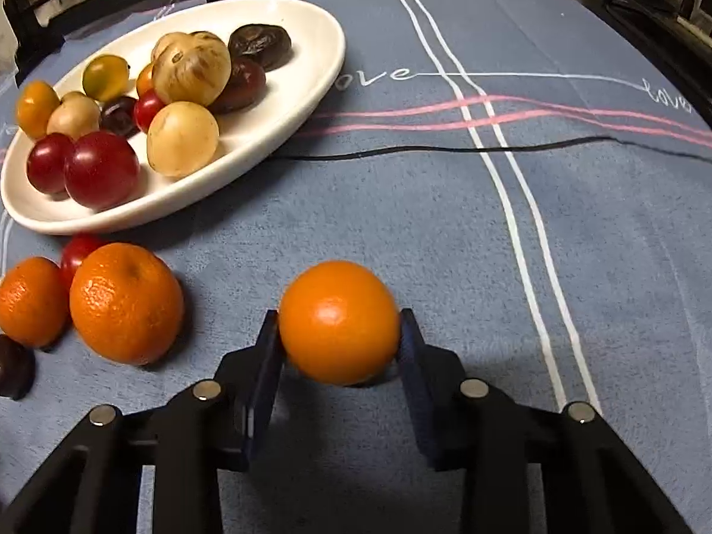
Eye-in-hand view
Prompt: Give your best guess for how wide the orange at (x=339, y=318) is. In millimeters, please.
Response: 36 millimeters

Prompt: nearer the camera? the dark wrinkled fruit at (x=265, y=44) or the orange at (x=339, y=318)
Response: the orange

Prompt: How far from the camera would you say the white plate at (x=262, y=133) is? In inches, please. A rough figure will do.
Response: 6 inches

